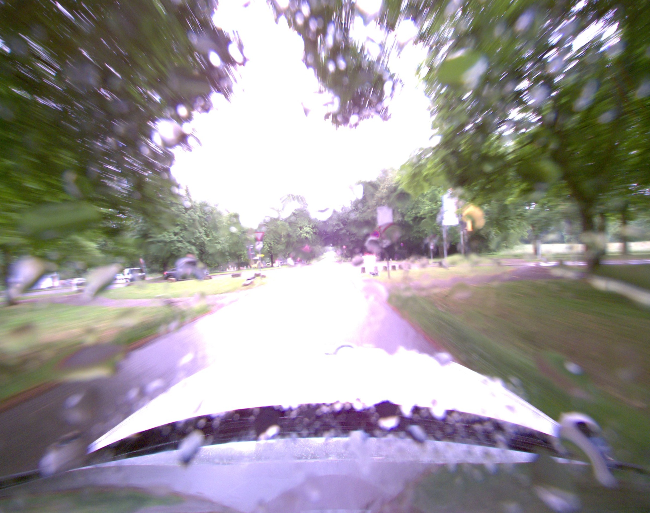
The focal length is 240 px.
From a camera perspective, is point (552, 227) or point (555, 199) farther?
point (552, 227)

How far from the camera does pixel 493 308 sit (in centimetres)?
679

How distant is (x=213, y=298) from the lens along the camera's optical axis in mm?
11488

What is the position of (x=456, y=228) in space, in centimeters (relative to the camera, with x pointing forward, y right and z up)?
(3382, 1771, 360)

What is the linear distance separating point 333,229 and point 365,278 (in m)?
35.6

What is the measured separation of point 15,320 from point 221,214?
38.1 meters

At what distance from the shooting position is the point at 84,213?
6656mm

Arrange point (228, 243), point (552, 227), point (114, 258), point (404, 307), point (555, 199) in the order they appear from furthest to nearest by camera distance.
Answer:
point (228, 243)
point (552, 227)
point (555, 199)
point (114, 258)
point (404, 307)

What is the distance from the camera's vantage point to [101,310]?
1112 centimetres

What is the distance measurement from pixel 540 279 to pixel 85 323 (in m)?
17.6

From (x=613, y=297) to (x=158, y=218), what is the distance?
1282 centimetres

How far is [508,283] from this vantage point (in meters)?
9.62

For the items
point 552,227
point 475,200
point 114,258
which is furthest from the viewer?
point 552,227

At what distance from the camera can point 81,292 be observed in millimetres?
22878

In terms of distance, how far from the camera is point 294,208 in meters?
53.4

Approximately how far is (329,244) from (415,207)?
23605 millimetres

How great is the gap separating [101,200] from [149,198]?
2111 mm

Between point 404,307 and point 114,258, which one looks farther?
point 114,258

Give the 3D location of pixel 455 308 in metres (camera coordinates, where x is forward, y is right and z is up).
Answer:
(7.69, 3.98, -1.67)

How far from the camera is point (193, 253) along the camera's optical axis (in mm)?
38193

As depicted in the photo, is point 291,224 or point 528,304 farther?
point 291,224

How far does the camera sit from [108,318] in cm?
908

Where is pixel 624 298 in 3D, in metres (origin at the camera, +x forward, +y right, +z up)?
(6.39, 7.75, -1.12)
